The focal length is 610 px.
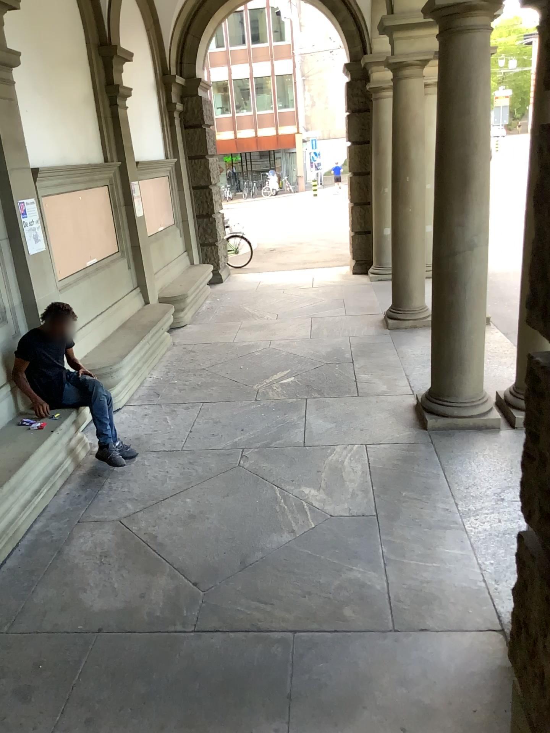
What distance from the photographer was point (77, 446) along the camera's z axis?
4770mm

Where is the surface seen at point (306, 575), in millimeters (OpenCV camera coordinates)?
(180, 1195, 3342)

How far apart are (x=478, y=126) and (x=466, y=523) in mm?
2701

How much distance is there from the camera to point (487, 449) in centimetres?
456

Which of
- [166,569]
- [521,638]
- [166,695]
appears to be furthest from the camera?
[166,569]

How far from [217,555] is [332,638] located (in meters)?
0.92

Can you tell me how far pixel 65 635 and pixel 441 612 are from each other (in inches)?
73.4

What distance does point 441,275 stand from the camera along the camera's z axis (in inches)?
189

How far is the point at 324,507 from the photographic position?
13.0 feet

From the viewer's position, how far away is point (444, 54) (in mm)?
4305

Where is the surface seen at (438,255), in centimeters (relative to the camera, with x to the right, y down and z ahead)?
(131, -82, 482)

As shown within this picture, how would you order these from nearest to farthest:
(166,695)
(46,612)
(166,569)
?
(166,695)
(46,612)
(166,569)

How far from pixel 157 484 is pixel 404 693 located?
2343 millimetres

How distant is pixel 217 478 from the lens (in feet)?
14.5

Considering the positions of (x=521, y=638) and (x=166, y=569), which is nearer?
(x=521, y=638)

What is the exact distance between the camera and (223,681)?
8.84ft

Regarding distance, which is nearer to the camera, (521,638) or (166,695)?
(521,638)

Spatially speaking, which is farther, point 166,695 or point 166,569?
point 166,569

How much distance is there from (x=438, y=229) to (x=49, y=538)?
359 cm

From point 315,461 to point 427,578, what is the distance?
145cm

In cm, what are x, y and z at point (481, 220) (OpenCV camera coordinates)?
(151, -100, 442)

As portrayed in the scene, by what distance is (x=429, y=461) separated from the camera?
175 inches

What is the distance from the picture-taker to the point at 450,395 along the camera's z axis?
4965 millimetres
